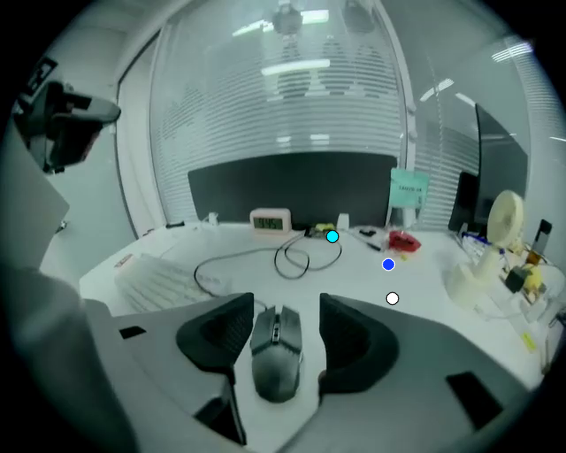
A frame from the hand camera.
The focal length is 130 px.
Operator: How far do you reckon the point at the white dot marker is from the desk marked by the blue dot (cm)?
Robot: 10.5cm
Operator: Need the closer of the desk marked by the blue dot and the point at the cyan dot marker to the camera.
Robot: the desk marked by the blue dot
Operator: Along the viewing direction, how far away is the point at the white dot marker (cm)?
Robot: 19.7cm
